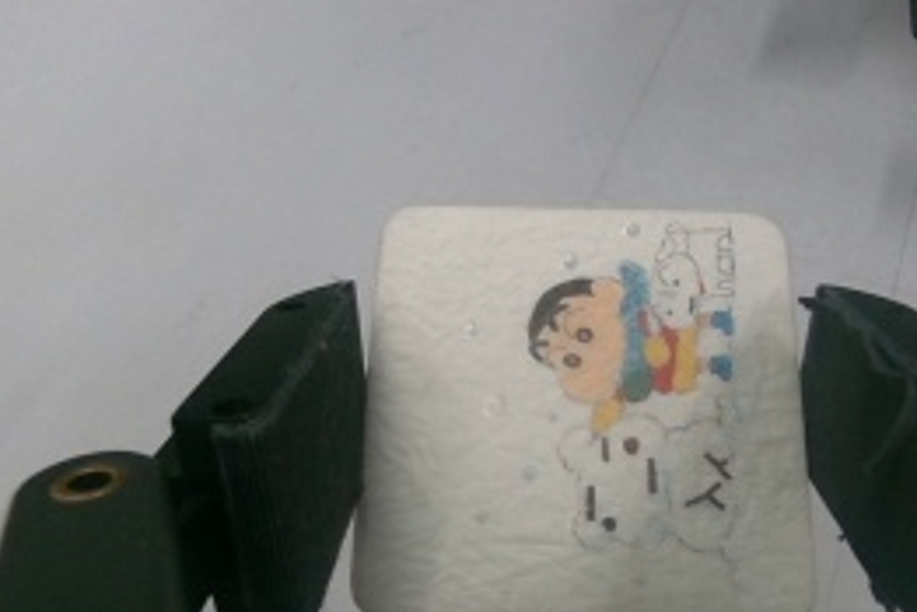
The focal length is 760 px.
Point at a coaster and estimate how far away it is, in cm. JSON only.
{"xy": [586, 414], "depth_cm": 9.1}
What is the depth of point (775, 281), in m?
0.096
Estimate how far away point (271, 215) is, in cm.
22.5
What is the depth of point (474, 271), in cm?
9.8
